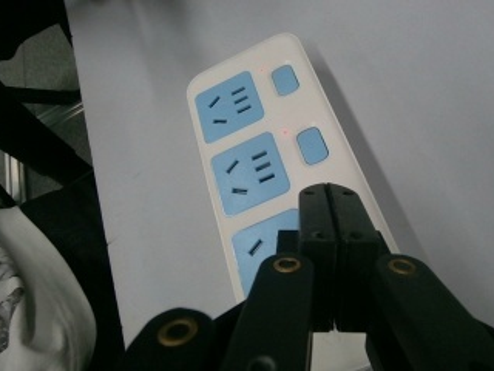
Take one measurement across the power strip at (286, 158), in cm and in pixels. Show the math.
Real span ≈ 7.0 cm
Endpoints: (207, 183), (346, 140)
Span in the image = √((346 − 207)² + (183 − 140)²) = 145 px
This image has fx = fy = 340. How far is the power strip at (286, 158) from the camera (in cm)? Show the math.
Depth = focal length × real span ÷ span in the image = 340 × 7.0 ÷ 145 = 16.4 cm
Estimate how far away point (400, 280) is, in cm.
6.3
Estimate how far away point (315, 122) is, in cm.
15.9
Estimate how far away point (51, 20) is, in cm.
125.4
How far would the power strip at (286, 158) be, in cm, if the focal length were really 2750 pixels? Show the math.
Depth = focal length × real span ÷ span in the image = 2750 × 7.0 ÷ 145 = 132.8 cm
